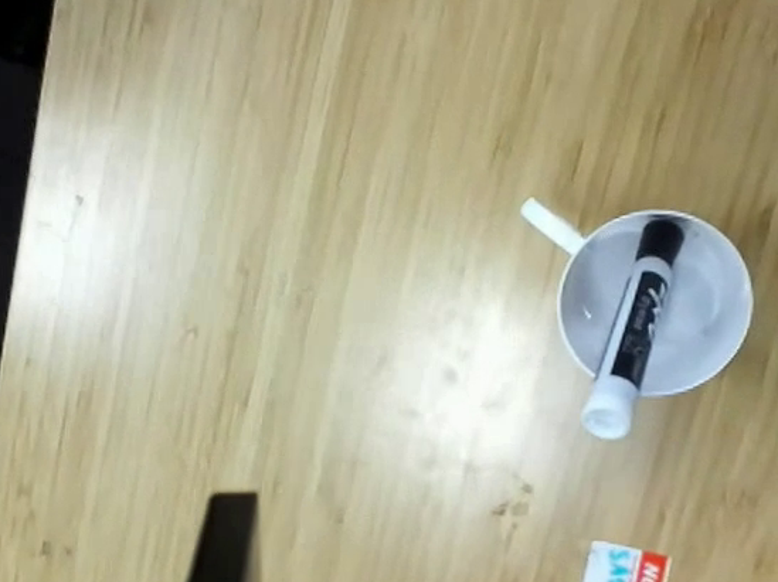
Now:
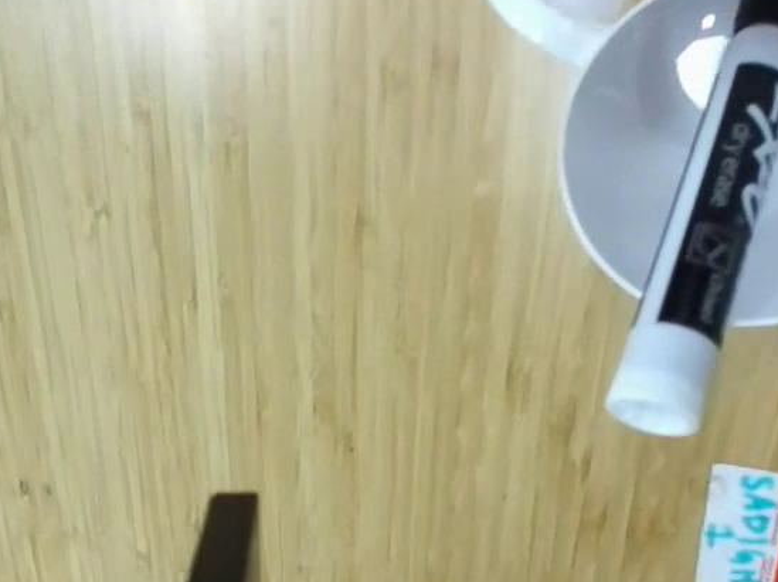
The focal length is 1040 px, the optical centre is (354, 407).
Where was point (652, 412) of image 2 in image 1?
[609, 415]
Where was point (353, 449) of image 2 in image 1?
[341, 522]
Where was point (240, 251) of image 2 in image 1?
[291, 369]
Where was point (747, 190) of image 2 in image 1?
[649, 327]
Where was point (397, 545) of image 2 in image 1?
out of view
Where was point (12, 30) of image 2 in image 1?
[163, 204]
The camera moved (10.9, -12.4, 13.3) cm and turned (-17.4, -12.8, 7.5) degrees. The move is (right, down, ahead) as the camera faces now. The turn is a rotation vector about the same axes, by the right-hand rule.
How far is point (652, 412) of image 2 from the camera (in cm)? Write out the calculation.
Match in image 1: (609, 415)
Lens distortion: small
With the camera's turn undone = (609, 415) rotated by (17.4, 12.8, -7.5) degrees = (873, 19)
Shift in y = 19 - 412 = -393 px
Pixels from centre = 19 - 407 = -388 px
Depth = (focal length * move down - pixels from centre * move ahead) / shift = (1040 * (-12.4) - (-388) * 13.3) / (-393) = (-12896 - (-5160.4)) / (-393) = -7735.6 / (-393) = 19.7 cm
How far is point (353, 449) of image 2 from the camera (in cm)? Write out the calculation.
Match in image 1: (341, 522)
Lens distortion: small
With the camera's turn undone = (341, 522) rotated by (17.4, 12.8, -7.5) degrees = (574, 187)
Shift in y = 187 - 449 = -262 px
Pixels from centre = 187 - 407 = -220 px
Depth = (focal length * move down - pixels from centre * move ahead) / shift = (1040 * (-12.4) - (-220) * 13.3) / (-262) = (-12896 - (-2926)) / (-262) = -9970 / (-262) = 38.1 cm
